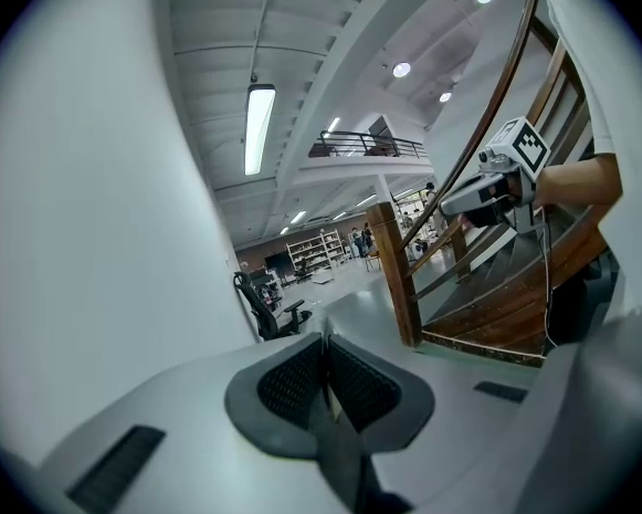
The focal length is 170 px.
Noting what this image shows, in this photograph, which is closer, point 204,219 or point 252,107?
point 252,107

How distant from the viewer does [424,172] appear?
4509mm

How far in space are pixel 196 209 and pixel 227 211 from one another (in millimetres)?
2996

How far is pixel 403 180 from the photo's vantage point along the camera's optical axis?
4804mm

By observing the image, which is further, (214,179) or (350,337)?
(214,179)

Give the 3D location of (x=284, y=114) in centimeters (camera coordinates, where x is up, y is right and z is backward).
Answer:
(148.9, -38.5, -139.0)

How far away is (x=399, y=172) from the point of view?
402.3cm

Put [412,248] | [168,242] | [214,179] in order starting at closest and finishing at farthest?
[168,242]
[214,179]
[412,248]

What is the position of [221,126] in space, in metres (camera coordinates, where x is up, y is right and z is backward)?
(1.258, -0.965, -1.210)

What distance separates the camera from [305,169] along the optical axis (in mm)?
2970

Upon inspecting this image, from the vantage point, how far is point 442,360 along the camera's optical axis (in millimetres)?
984

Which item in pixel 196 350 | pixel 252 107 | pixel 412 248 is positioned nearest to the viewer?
pixel 196 350

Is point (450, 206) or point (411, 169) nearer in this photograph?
point (450, 206)

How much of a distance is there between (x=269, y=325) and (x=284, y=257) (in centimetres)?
442.3

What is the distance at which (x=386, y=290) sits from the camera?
2.98 meters

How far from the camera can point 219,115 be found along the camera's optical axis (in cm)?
106.9

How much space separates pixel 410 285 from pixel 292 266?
5072 millimetres

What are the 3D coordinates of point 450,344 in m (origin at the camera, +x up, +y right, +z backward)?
(-0.707, 1.034, -1.041)

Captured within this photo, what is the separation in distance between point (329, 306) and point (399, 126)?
21.011 feet

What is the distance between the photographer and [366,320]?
2.13m

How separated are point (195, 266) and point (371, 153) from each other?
504.4cm

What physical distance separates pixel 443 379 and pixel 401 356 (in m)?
0.43

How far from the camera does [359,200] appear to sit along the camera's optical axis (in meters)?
5.22
